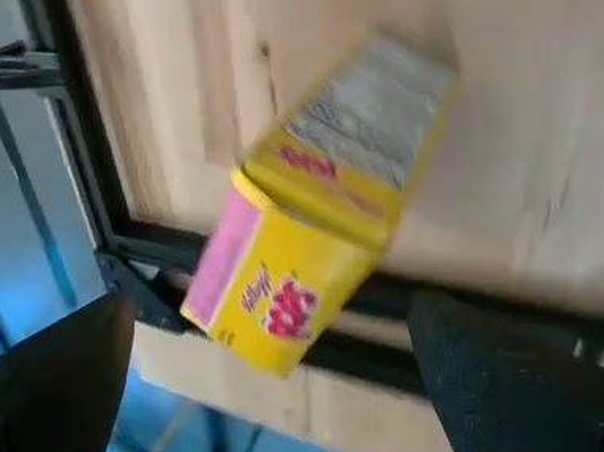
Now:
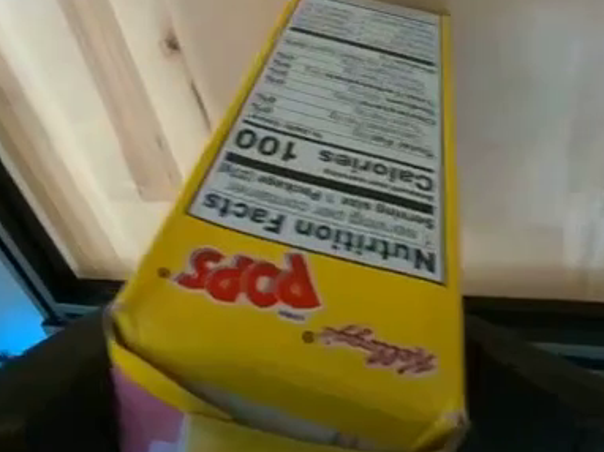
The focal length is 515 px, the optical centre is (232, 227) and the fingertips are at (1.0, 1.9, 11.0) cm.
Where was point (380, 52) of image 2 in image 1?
[407, 82]
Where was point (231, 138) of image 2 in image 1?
[310, 105]
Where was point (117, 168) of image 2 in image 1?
[194, 133]
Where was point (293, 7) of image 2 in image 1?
[360, 42]
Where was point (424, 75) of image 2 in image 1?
[431, 100]
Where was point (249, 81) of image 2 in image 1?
[317, 83]
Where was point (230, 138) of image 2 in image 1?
[309, 104]
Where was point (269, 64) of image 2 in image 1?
[337, 73]
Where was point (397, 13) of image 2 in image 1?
[426, 63]
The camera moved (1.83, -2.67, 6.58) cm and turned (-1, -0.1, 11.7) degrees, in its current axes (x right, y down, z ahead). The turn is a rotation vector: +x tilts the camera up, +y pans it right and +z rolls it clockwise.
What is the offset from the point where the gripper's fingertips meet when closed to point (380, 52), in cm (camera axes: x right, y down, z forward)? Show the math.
Match in image 1: (407, 82)
Lens distortion: small, but the parallax is too slight for a reliable depth
Depth by eye ~ 11.7 cm
Right of the camera = (x - centre x) * depth / focal length = (380 - 232) * 11.7 / 515 = 3.4 cm
Down from the camera = (y - centre y) * depth / focal length = (52 - 227) * 11.7 / 515 = -4.0 cm
Offset = (right, down, depth) - fingertips = (3.4, -4.0, 11.7) - (1.0, 1.9, 11.0) = (2.4, -5.9, 0.7) cm
Between the fingers? no
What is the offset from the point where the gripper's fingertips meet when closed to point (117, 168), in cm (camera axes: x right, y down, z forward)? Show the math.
Match in image 1: (194, 133)
Lens distortion: small
Without the rotation = (194, 133) rotated by (1, 0.1, -11.7) degrees = (176, 133)
Shift in x = 176 - 117 = 59 px
Pixels from centre = 176 - 232 = -56 px
Depth = (focal length * move right - pixels from centre * move ahead) / shift = (515 * 1.83 - (-56) * 6.58) / 59 = (942.45 - (-368.48)) / 59 = 1310.93 / 59 = 22.2 cm
Right of the camera = (x - centre x) * depth / focal length = (117 - 232) * 22.2 / 515 = -5.0 cm
Down from the camera = (y - centre y) * depth / focal length = (168 - 227) * 22.2 / 515 = -2.5 cm
Offset = (right, down, depth) - fingertips = (-5.0, -2.5, 22.2) - (1.0, 1.9, 11.0) = (-6.0, -4.4, 11.2) cm
Between the fingers? no
